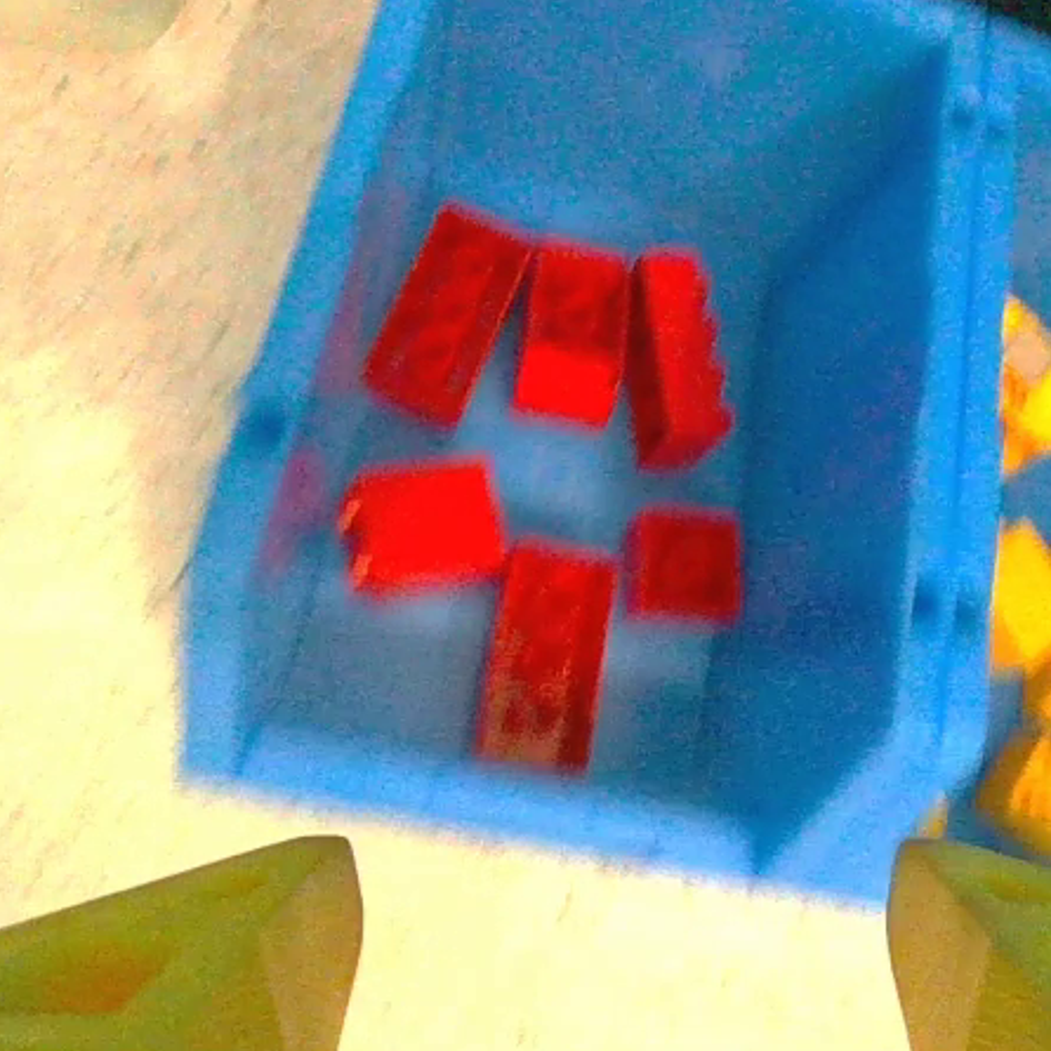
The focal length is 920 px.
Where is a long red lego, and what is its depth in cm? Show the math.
Position in the image: (543, 682)
Opposite edges: (491, 648), (601, 665)
Size in pixels = sqrt((601 - 491)**2 + (665 - 648)**2) = 111 px
Real size ~ 3.2 cm
Distance from the camera = focal length * real size / size in pixels = 920 * 3.2 / 111 = 26.5 cm
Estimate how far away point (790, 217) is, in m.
0.314
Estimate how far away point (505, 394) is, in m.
0.304
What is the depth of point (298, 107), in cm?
31.3
